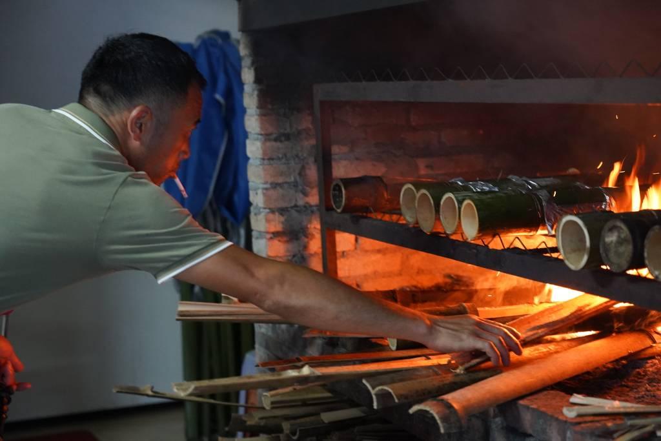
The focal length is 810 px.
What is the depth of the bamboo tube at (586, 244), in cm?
191.0
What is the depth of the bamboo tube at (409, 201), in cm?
255.5
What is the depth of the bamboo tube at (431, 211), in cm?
243.8
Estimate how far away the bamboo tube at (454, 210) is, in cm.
232.0
